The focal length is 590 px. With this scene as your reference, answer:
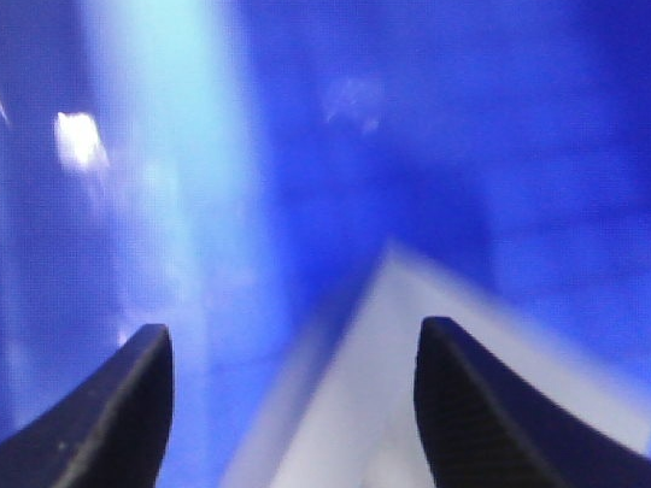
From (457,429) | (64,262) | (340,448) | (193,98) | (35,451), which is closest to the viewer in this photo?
(35,451)

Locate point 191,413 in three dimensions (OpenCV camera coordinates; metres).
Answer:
(-0.053, 0.066, 0.235)

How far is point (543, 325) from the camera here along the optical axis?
28.0 cm

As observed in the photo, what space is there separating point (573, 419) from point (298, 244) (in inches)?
7.10

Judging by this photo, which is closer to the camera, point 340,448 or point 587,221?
point 340,448

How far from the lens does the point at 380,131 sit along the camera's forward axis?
0.283m

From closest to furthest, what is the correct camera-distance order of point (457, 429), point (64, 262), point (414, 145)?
point (457, 429)
point (64, 262)
point (414, 145)

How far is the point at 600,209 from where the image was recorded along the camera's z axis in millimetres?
301

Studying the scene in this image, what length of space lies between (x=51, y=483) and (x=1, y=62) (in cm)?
22.8

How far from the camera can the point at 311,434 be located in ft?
0.672

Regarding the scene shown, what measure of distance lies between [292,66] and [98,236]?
11.9cm

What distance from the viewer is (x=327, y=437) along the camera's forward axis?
20.4cm

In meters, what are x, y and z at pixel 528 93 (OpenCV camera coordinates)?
(0.103, -0.077, 0.307)

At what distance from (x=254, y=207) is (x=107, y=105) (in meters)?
0.078

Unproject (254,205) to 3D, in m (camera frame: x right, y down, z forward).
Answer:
(-0.031, -0.017, 0.260)

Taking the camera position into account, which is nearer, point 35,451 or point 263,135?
point 35,451

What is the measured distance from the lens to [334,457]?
203 mm

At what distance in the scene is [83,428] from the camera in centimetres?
8.2

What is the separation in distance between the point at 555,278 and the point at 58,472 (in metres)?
0.257

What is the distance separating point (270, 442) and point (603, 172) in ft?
0.682

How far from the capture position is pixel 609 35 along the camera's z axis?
0.294 metres

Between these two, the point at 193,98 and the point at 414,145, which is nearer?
the point at 193,98

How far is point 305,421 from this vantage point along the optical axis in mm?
208
